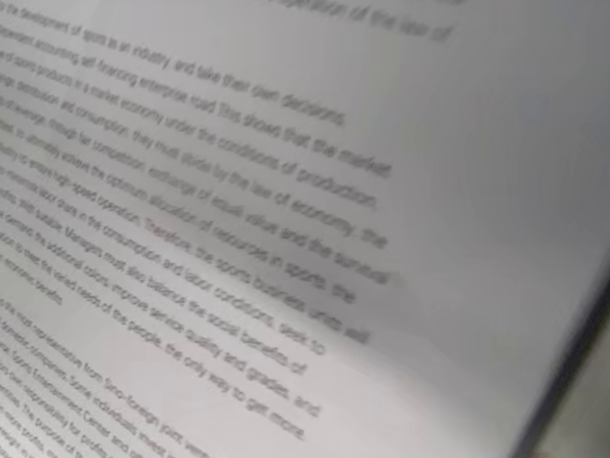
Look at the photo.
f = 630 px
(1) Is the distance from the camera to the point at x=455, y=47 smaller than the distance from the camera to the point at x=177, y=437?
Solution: yes
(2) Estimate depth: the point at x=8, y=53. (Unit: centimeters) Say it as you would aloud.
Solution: nineteen centimetres
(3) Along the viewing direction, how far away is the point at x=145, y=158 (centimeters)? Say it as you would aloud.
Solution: seventeen centimetres
